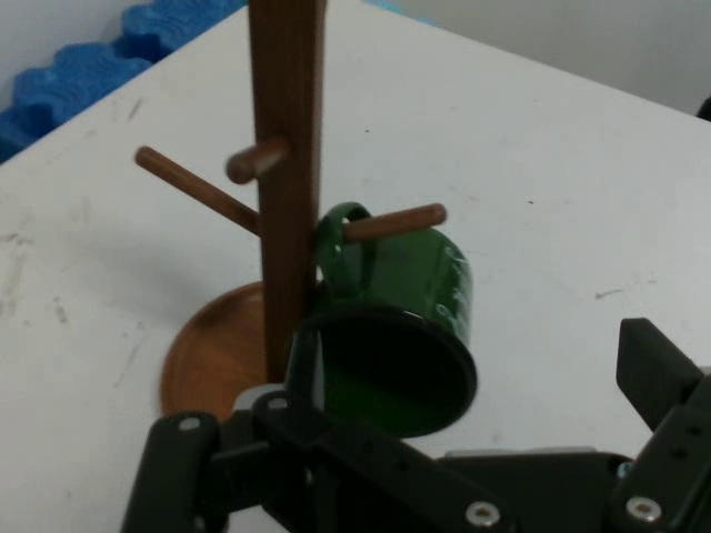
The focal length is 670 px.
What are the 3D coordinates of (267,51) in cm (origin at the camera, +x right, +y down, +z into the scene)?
(-2.9, -7.1, 22.2)

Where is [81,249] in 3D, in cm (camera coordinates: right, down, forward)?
(-18.6, -1.1, 46.0)

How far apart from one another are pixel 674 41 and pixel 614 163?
487 millimetres

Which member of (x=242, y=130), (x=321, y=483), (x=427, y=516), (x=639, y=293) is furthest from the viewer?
(x=242, y=130)

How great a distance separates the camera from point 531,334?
1.468 feet

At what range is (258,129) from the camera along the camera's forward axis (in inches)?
9.68

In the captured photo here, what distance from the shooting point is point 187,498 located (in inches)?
4.21

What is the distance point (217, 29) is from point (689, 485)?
643 mm

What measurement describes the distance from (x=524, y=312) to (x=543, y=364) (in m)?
0.041

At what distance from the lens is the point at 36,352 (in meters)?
0.404

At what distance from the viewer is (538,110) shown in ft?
2.004

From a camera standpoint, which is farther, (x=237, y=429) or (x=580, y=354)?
(x=580, y=354)

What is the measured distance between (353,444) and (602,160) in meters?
0.516

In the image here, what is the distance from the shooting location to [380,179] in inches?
21.02

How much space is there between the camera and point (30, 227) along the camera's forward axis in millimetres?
469

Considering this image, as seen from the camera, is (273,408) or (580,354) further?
(580,354)

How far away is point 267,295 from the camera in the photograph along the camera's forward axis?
31.9cm

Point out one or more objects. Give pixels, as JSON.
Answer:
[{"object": "wooden mug tree", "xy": [284, 167]}, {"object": "green mug", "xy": [406, 332]}]
